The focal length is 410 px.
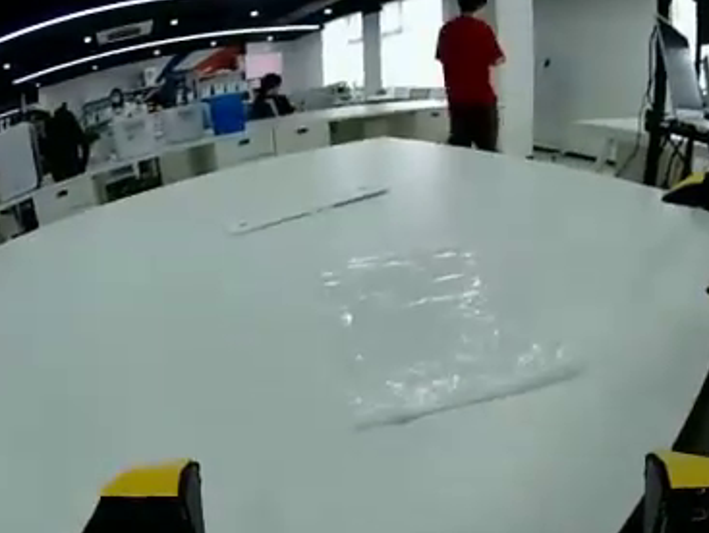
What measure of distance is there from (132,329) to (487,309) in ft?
1.206

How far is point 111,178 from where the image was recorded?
393.0cm

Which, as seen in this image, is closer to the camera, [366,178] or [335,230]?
[335,230]

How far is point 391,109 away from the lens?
336.0cm

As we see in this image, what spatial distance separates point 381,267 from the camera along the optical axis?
0.466 m

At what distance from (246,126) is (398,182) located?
2.173 m

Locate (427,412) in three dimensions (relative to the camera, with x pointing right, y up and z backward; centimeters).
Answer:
(4.7, -9.7, -25.6)

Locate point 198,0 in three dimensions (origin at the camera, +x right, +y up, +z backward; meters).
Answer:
(-2.624, 4.087, -5.068)

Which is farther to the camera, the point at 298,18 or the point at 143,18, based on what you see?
the point at 298,18

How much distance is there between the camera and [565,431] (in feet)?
0.718

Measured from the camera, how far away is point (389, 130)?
3547 mm

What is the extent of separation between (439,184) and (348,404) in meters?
0.597

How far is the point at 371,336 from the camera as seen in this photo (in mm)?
345

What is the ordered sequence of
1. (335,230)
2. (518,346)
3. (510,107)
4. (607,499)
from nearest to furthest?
1. (607,499)
2. (518,346)
3. (335,230)
4. (510,107)

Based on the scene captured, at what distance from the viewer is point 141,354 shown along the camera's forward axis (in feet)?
1.148

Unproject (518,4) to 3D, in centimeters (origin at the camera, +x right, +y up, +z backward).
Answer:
(182.6, 317.1, -386.2)

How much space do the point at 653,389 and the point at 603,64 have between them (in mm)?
5229

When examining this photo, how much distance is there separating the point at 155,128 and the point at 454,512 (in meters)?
2.717

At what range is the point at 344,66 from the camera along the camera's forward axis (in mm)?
6186

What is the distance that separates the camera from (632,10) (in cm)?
327.5

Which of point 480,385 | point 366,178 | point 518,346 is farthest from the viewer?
point 366,178

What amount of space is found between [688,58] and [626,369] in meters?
1.047

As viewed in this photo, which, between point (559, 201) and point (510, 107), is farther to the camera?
point (510, 107)
